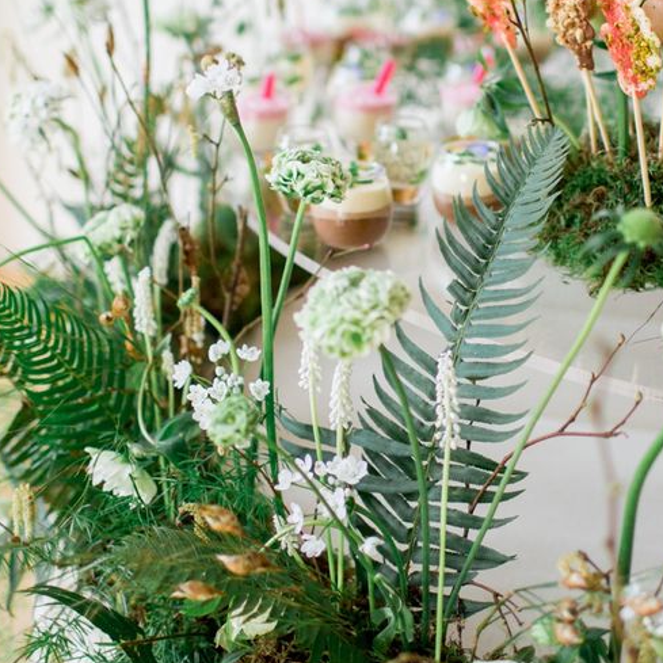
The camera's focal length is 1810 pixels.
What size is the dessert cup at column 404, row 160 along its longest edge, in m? Around 0.089 meters long.
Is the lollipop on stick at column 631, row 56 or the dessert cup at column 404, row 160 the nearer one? the lollipop on stick
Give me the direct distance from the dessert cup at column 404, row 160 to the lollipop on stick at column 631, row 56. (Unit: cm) They're about 40.9 centimeters apart.
